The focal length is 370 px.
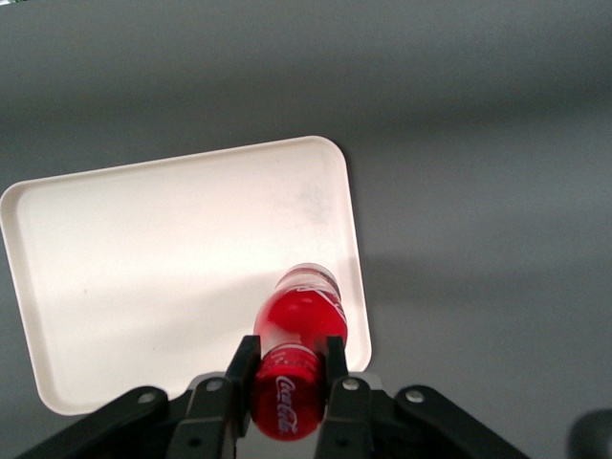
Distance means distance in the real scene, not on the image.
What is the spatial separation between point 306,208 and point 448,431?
317 millimetres

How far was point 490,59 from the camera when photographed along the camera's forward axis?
0.378 metres

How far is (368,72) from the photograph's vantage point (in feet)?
1.249

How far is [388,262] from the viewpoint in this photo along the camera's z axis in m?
0.399

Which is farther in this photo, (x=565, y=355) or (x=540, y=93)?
(x=565, y=355)

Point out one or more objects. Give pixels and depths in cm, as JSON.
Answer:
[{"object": "glossy red bottle", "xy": [301, 348], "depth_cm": 14.0}]

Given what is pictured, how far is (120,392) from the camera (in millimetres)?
416

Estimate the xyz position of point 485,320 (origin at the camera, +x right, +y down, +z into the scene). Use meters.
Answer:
(0.192, 0.100, 0.403)

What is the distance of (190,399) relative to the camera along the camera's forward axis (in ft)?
0.337

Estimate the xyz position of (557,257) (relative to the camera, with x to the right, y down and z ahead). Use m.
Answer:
(0.267, 0.030, 0.396)

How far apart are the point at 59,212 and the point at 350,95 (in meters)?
0.338

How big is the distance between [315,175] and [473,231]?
7.11 inches

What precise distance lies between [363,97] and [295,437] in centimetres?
33.7

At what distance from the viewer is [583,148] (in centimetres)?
38.4

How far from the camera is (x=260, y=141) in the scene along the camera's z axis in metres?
0.388

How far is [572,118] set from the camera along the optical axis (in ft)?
1.252
